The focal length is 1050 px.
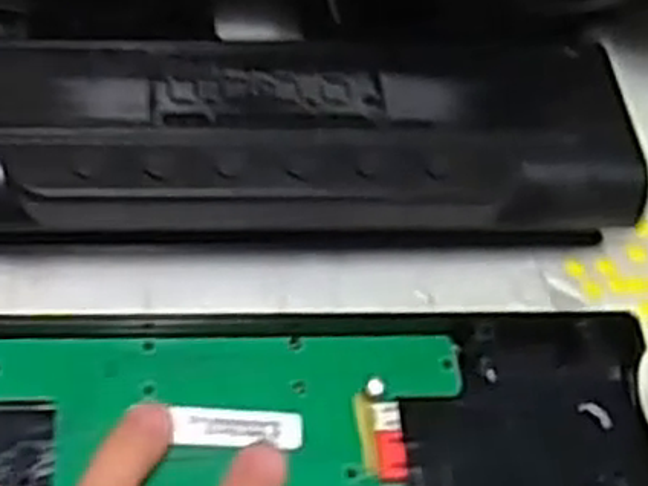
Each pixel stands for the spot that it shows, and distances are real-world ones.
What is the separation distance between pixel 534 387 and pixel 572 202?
59 mm

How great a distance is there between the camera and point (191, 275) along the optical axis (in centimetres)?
34.1

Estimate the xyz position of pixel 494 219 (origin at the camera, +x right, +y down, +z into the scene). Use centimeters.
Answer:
(5.3, -0.8, 34.5)

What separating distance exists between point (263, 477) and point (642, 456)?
114 millimetres

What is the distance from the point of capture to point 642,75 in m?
0.41

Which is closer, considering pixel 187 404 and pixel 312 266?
pixel 187 404

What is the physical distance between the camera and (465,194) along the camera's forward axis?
1.107 feet

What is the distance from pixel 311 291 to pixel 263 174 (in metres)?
0.04

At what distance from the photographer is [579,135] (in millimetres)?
354

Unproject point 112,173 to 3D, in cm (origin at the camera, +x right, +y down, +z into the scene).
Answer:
(-6.5, -2.1, 31.4)

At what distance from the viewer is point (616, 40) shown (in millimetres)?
411

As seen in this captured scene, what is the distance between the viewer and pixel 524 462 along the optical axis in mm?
324

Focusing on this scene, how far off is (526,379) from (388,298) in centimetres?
4.8

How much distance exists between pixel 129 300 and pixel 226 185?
0.05 meters

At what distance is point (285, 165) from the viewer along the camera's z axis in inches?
12.79

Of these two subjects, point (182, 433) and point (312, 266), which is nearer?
point (182, 433)

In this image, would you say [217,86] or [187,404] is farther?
[217,86]

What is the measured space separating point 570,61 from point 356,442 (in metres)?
0.15

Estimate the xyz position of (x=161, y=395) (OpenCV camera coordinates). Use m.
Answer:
(-0.048, 0.044, 0.306)

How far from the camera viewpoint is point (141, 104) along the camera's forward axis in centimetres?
32.9

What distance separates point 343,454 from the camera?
1.000ft
